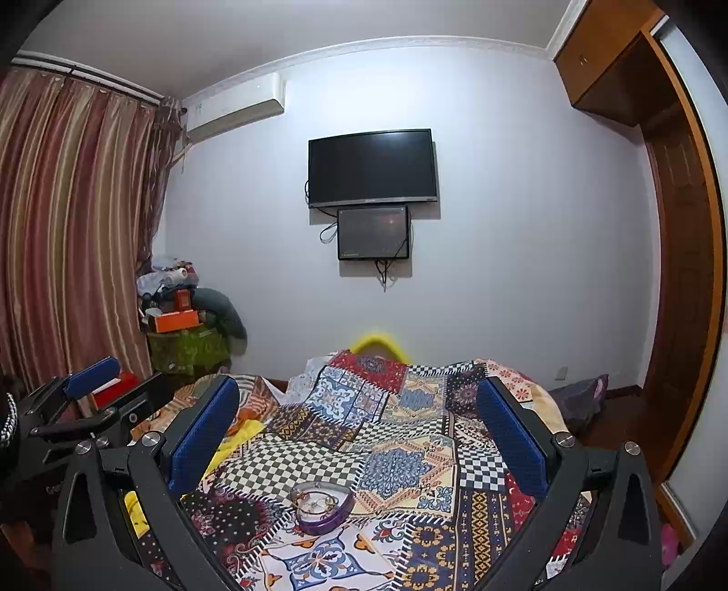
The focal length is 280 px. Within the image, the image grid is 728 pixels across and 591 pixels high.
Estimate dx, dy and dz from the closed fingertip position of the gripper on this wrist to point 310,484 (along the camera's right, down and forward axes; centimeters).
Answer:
(-7.5, 26.9, 25.9)

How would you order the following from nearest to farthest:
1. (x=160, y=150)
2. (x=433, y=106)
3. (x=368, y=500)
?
1. (x=368, y=500)
2. (x=433, y=106)
3. (x=160, y=150)

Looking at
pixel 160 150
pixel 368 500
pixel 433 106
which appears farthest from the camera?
pixel 160 150

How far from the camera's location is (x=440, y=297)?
1.516 metres

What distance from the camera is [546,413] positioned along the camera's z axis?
0.594 meters

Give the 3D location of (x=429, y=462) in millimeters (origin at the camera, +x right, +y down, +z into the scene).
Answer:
(134, 290, 432)

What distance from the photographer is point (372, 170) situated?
56.36 inches

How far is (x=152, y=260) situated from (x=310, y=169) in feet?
4.672

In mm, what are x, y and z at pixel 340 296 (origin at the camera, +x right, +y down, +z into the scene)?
(-86, -21, 1649)

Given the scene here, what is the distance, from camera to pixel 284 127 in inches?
61.85

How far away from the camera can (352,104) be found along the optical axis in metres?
1.449

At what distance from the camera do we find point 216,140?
170.1 centimetres

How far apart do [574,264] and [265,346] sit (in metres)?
2.053

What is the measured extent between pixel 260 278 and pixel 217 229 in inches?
20.10

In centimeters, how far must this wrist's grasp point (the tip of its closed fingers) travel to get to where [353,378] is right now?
71.4

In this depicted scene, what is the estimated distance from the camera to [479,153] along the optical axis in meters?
1.335

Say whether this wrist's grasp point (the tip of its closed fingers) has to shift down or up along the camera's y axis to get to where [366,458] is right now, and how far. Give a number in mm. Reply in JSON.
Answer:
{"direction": "down", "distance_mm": 263}

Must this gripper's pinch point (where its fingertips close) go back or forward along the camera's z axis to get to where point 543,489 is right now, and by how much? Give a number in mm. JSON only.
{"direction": "back", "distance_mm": 78}

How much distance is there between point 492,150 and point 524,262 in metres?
0.673

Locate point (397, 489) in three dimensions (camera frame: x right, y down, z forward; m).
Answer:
(0.070, 0.308, 0.379)

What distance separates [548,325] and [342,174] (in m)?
1.495

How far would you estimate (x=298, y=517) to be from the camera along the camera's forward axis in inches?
12.21

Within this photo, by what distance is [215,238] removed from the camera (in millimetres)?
1787

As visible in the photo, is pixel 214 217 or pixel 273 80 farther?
pixel 214 217

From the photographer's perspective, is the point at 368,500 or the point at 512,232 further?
the point at 512,232

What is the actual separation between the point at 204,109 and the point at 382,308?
1963 millimetres

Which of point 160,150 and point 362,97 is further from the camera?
point 160,150
